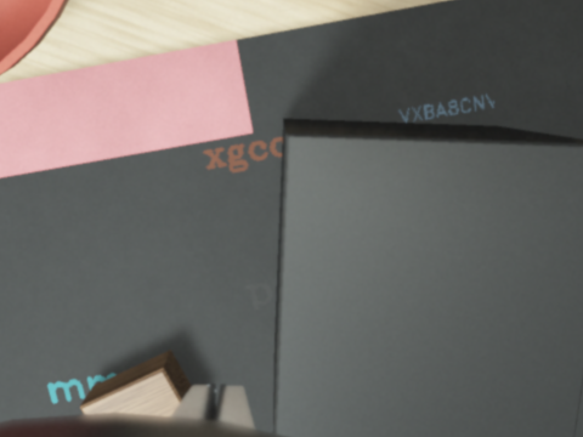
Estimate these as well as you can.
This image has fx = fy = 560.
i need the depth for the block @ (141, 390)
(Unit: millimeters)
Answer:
about 230 millimeters
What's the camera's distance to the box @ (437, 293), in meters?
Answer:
about 0.155 meters
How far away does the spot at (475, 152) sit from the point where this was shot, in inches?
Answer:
about 5.8 inches
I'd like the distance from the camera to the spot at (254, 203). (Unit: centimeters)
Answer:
about 23.3 centimeters
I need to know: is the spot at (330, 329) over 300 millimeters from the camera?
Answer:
no
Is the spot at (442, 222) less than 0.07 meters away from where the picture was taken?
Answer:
no
